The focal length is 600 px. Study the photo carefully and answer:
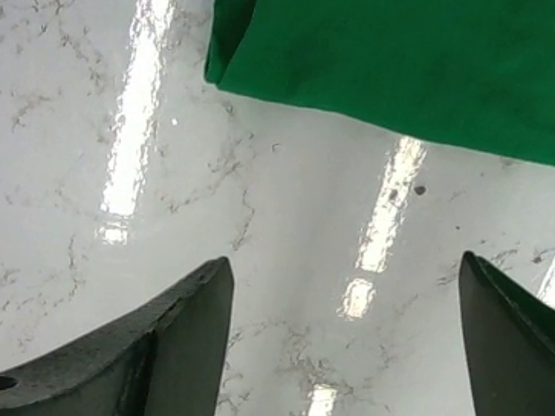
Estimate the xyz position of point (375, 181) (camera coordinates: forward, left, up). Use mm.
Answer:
(256, -42, 12)

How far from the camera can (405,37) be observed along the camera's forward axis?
227mm

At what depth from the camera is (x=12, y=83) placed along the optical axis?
236 millimetres

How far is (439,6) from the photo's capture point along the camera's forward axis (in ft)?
0.734

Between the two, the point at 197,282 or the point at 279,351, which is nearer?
the point at 197,282

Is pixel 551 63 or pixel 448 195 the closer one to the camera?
pixel 551 63

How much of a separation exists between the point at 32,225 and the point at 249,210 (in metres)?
0.089

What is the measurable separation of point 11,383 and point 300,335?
213 millimetres

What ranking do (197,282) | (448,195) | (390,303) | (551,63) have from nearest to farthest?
(197,282)
(551,63)
(448,195)
(390,303)

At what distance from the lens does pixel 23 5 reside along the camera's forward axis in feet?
0.739

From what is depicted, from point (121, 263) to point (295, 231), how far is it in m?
0.076

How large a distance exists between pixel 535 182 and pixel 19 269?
0.748 ft

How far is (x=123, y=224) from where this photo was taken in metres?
0.261

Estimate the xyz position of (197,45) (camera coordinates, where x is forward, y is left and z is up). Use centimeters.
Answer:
(23.2, 3.0, 6.2)

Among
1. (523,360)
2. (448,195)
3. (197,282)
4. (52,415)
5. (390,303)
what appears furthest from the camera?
(390,303)

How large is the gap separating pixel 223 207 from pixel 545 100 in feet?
0.469

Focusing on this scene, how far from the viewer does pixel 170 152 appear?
249mm

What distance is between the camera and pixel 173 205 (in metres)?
0.258

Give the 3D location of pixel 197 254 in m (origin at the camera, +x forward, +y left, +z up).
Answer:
(0.267, 0.034, -0.020)

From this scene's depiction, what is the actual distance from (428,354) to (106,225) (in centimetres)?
16.4

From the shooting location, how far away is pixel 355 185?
10.11 inches

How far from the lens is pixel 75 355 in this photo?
9.2 centimetres

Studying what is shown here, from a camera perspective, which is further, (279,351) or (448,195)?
(279,351)
